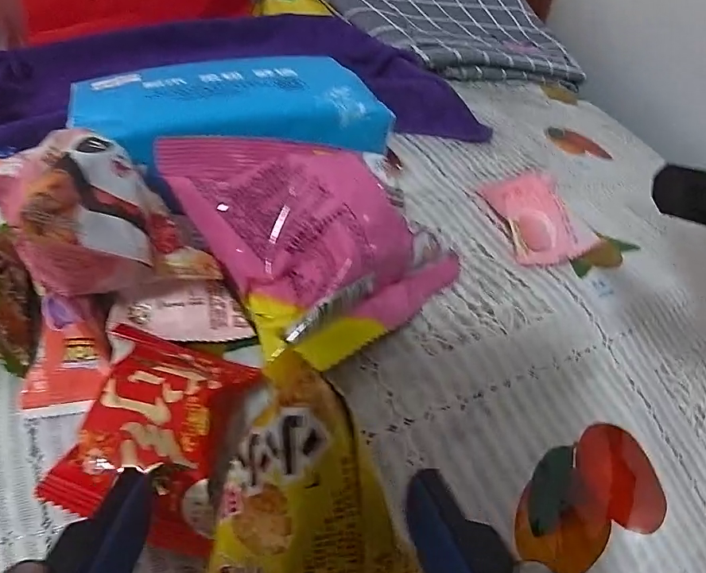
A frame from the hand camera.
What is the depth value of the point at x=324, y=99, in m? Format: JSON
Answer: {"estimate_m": 0.224}
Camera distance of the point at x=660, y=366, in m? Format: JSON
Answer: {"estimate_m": 0.216}
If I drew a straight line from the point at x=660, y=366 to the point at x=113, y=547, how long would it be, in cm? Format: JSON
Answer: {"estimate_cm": 25.0}
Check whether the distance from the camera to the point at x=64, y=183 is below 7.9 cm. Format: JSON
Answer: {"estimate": false}
